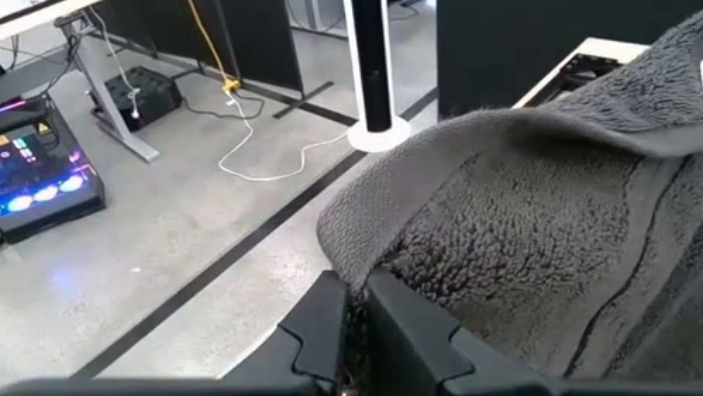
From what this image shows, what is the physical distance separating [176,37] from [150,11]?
0.864 feet

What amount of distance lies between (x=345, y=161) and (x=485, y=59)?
766 millimetres

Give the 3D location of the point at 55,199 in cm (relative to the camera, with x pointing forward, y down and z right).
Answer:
(205.7, 0.6, -140.8)

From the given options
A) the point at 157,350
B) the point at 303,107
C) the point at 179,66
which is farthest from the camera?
the point at 179,66

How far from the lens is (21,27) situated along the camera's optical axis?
1774mm

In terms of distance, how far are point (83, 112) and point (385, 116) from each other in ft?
7.103

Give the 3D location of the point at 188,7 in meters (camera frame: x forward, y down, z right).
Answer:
(2.862, -1.208, -1.043)

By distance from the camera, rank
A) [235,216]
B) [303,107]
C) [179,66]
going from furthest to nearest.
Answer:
[179,66] > [303,107] > [235,216]

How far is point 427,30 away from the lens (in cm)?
339.1

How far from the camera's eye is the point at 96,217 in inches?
83.33

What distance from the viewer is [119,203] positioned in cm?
217.5

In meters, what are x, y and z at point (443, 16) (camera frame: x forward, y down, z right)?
(1.825, -0.703, 0.350)

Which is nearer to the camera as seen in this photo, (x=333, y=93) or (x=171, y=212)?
(x=171, y=212)

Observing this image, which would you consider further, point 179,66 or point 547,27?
point 179,66

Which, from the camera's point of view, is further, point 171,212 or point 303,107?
point 303,107

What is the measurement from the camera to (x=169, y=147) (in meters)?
2.531

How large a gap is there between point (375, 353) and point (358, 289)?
13mm

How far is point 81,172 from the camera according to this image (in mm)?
2069

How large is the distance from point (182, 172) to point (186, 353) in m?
1.111

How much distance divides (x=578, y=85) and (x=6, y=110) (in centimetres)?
218.3

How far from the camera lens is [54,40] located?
2411 mm

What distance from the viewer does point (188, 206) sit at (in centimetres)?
209.7

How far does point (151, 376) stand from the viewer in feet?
4.660
